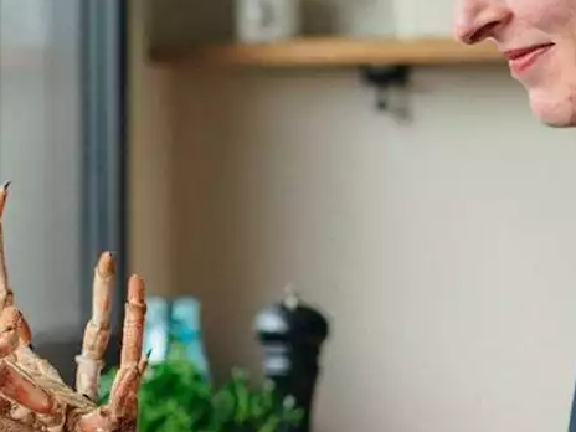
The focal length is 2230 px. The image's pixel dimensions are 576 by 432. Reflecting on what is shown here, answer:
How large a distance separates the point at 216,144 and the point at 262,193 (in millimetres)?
97

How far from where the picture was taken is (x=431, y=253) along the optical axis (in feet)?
10.4

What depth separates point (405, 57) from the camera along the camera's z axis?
9.84ft

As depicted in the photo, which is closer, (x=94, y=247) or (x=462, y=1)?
(x=462, y=1)

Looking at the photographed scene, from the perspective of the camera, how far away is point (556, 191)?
3137 mm

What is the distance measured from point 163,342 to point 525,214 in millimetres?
626

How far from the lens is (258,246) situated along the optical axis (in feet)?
10.5

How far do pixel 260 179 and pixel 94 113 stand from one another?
33cm

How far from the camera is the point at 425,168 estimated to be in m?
3.16

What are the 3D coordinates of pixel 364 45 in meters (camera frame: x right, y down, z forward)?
(0.10, -0.23, 2.99)

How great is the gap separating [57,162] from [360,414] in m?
0.61

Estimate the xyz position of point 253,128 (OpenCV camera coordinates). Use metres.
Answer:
(-0.05, -0.13, 3.20)

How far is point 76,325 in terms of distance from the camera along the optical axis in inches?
114

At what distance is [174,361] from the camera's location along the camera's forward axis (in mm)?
2386

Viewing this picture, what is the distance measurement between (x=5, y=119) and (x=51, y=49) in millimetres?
166

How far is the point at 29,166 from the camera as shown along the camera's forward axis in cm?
282

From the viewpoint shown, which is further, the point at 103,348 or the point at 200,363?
the point at 200,363

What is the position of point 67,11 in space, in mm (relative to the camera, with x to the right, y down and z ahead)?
(-290, -269, 2922)

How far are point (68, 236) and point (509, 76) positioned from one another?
0.65 metres

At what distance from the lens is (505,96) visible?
313 centimetres
